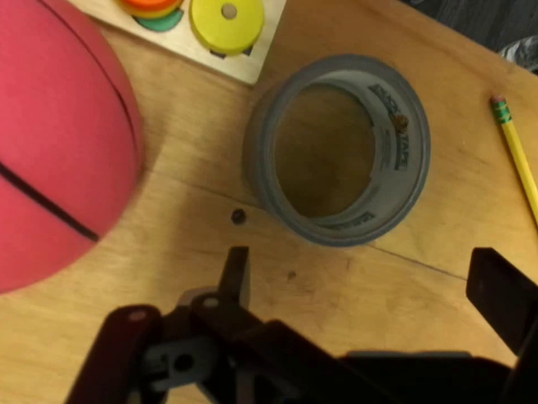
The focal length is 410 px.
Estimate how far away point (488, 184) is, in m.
0.276
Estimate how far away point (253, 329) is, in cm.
9.6
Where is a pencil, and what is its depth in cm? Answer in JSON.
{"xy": [501, 111], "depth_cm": 26.4}
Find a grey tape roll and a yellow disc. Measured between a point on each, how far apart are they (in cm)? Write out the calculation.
Grey tape roll: at (349, 72), depth ≈ 19.9 cm
Yellow disc: at (227, 20), depth ≈ 20.1 cm
Difference in the image plane ≈ 6.5 cm
Depth difference = 20.1 − 19.9 = 0.2 cm
Total distance = √(difference in the image plane² + depth difference²) = √(6.5² + 0.2²) = 6.5 cm
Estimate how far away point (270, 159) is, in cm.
18.9
